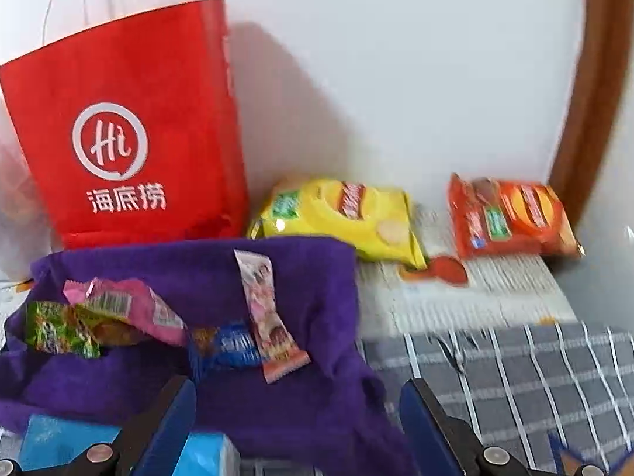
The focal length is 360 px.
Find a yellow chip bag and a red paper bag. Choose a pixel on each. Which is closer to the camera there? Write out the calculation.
Yellow chip bag: pixel (344, 219), depth ≈ 38.1 cm
Red paper bag: pixel (134, 137), depth ≈ 28.9 cm
Compare the depths: 28.9 < 38.1
Closer: red paper bag
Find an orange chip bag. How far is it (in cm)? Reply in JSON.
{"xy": [513, 219], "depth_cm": 38.7}
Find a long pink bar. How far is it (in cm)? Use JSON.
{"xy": [271, 324], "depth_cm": 29.4}
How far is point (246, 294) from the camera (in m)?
0.322
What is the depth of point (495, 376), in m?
0.274
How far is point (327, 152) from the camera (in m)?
0.427
